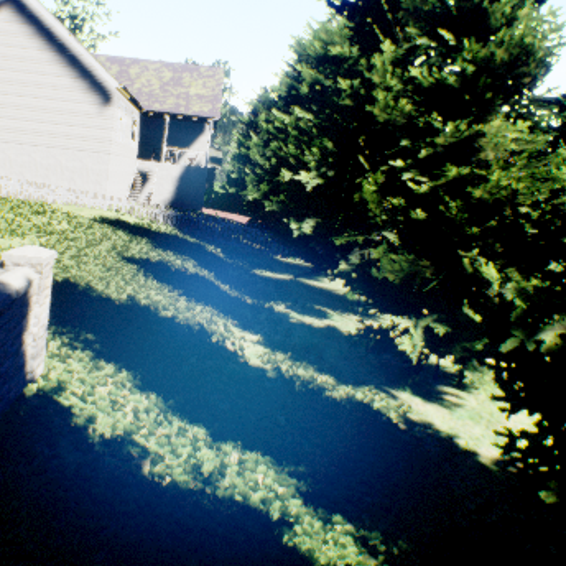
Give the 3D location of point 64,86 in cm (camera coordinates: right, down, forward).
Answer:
(-1073, -965, 2370)

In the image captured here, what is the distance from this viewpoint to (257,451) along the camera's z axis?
6180mm

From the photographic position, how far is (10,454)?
4518mm

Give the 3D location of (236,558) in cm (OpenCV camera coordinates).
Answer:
(-39, 201, 420)

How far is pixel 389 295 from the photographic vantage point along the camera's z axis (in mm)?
10585

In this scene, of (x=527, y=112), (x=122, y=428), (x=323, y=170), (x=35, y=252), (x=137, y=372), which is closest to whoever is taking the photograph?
(x=35, y=252)

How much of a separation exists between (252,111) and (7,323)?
46857mm

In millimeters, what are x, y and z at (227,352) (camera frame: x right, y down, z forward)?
(-1064, 1239, 9859)

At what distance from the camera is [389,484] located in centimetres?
649

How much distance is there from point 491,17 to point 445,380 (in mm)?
6822

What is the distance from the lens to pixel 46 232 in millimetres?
15401

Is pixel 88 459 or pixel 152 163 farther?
pixel 152 163

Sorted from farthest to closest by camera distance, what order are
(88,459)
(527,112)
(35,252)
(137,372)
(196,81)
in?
(196,81) → (527,112) → (137,372) → (35,252) → (88,459)

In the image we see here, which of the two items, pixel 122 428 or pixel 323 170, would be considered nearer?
pixel 122 428

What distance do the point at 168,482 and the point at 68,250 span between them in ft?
33.9

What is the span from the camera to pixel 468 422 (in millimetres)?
9391

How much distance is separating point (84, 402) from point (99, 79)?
2221cm

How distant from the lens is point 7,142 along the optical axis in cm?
2380

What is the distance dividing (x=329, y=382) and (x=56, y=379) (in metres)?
4.97

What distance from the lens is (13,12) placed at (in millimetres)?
22589

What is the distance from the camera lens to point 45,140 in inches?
948

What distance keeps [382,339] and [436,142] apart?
3960mm

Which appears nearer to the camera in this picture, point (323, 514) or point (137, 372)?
point (323, 514)
